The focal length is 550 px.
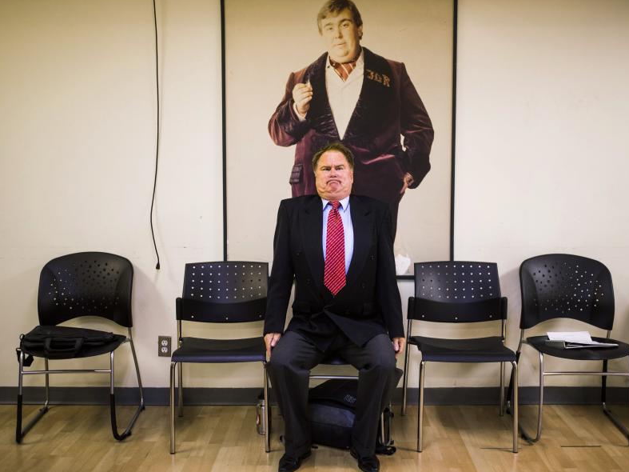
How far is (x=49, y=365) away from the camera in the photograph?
3.48m

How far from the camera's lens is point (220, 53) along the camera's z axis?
3320 millimetres

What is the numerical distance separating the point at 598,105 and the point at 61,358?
3.36 meters

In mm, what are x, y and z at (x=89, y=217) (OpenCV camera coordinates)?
(-1369, -115, 3408)

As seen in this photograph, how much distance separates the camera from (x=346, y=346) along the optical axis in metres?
2.78

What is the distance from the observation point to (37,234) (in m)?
3.43

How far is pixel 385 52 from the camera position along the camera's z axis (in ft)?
10.8

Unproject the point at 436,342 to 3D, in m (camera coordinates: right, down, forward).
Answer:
(0.69, 0.60, 3.07)

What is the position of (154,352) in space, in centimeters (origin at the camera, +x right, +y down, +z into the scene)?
(-100, 73, 348)

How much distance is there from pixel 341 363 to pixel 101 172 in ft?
6.10

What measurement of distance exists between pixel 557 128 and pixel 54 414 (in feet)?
11.4

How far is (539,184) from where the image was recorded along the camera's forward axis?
11.0 ft

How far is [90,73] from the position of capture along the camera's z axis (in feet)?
11.0

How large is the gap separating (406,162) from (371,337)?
3.73 ft

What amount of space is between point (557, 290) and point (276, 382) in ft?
5.78

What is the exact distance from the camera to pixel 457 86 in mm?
3304

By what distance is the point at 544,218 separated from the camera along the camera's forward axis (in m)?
3.37

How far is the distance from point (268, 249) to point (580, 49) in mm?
2243
